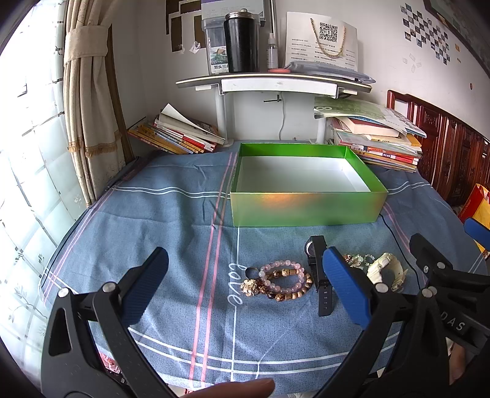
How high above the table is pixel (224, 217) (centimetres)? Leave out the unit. 0.0
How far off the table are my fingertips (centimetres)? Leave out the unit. 12.7
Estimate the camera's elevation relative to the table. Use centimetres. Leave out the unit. 23.2
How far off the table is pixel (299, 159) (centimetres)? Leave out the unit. 3.1
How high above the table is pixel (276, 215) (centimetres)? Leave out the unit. 2.7
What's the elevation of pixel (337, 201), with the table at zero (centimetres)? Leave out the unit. 5.5
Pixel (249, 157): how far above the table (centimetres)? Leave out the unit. 3.5
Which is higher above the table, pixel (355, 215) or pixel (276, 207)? pixel (276, 207)
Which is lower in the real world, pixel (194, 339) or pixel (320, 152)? pixel (194, 339)
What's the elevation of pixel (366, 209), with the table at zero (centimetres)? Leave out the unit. 3.6
